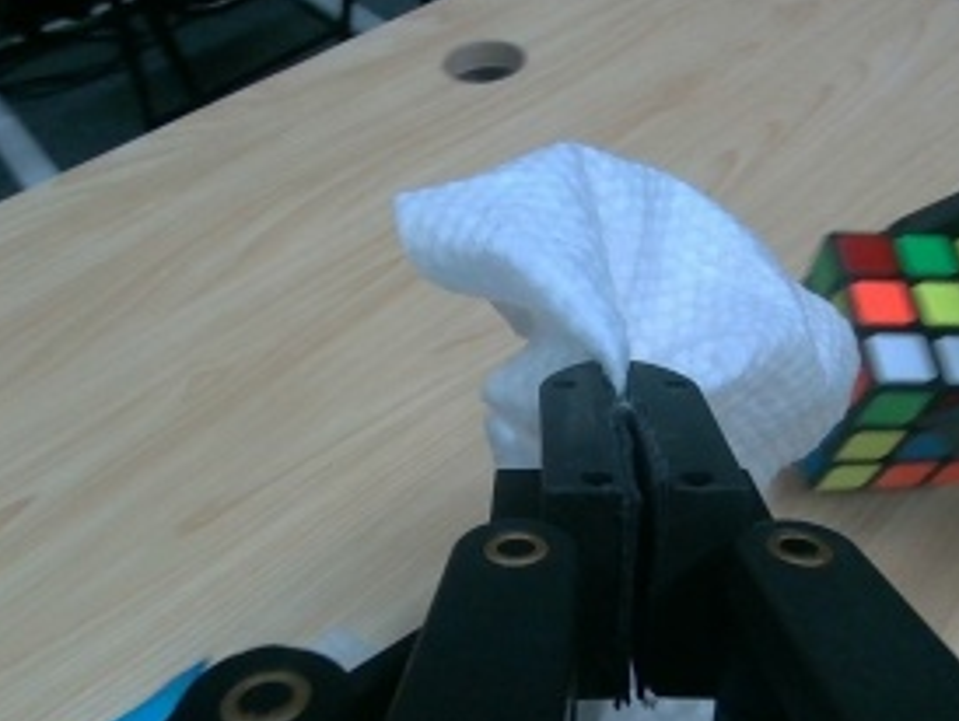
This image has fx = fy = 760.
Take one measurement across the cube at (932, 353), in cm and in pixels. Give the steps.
Real span ≈ 7.6 cm
Edges: (932, 236), (932, 484)
Span in the image = 484 - 236 = 248 px
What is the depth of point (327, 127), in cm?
42.1
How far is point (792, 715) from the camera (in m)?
0.060
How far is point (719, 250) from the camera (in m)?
0.149
